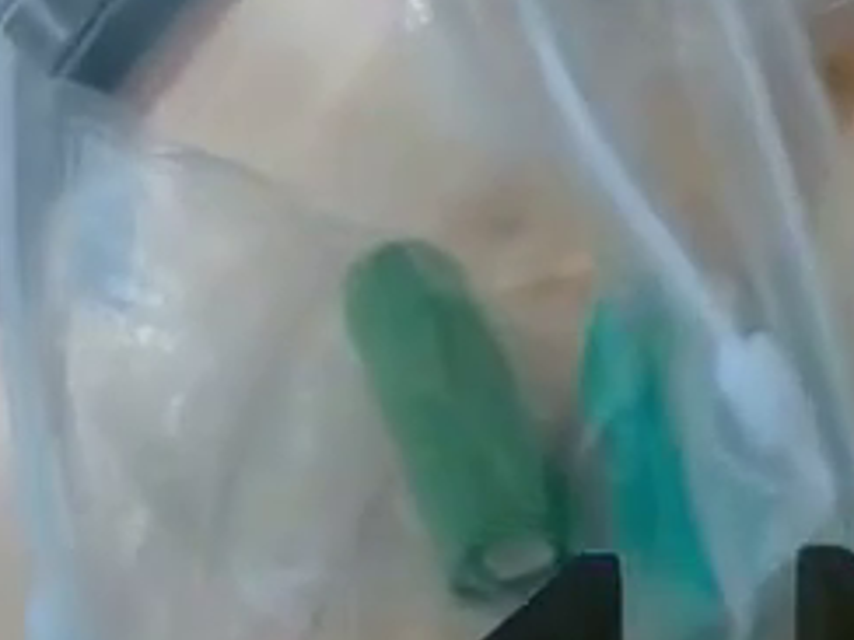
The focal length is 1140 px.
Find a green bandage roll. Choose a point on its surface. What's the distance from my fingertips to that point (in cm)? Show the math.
Where the fingertips would meet: pixel (697, 602), depth ~ 11.0 cm
Green bandage roll: pixel (439, 372), depth ~ 33.6 cm
Ahead = object depth - fingertip depth = 33.6 - 11.0 = 22.6 cm
Right of the fingertips ~ -5.5 cm
Down from the fingertips ~ -2.8 cm
Total distance = sqrt(ahead**2 + right**2 + down**2) = sqrt(22.6**2 + (-5.5)**2 + (-2.8)**2) = 23.4 cm
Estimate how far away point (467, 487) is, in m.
0.317
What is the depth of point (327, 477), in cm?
36.3
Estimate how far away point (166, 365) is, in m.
0.384
